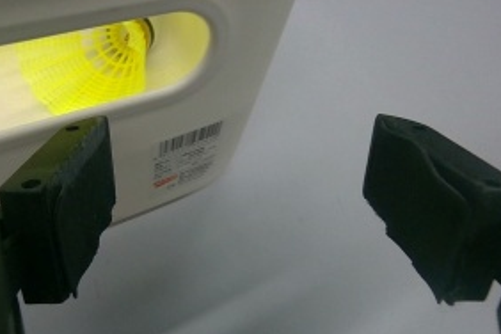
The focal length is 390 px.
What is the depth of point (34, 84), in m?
0.211
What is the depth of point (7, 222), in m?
0.071
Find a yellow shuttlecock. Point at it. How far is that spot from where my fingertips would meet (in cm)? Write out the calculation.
Where the fingertips would meet: pixel (230, 139), depth ≈ 10.8 cm
Yellow shuttlecock: pixel (80, 66), depth ≈ 22.4 cm
Ahead = object depth - fingertip depth = 22.4 - 10.8 = 11.6 cm
Right of the fingertips ≈ -8.2 cm
Down from the fingertips ≈ -4.8 cm
Total distance = √(ahead² + right² + down²) = √(11.6² + (-8.2)² + (-4.8)²) = 15.0 cm
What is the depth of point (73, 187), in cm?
7.7
